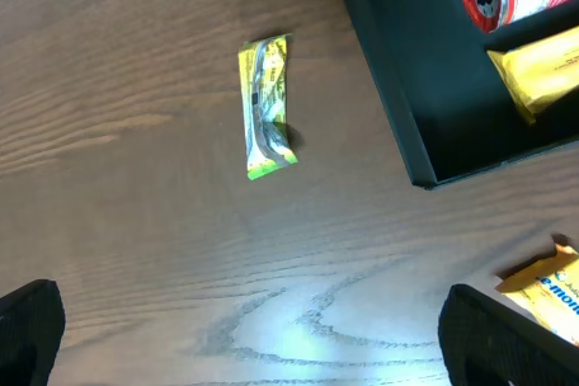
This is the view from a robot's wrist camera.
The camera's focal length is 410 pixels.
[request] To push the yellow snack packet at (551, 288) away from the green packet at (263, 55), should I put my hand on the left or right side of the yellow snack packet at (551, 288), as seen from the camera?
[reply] left
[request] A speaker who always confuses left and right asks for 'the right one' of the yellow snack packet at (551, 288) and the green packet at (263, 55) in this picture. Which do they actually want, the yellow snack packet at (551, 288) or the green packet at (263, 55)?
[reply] the green packet
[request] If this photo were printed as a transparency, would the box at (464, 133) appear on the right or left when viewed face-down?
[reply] left
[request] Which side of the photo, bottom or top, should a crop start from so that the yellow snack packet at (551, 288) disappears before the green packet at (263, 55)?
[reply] bottom
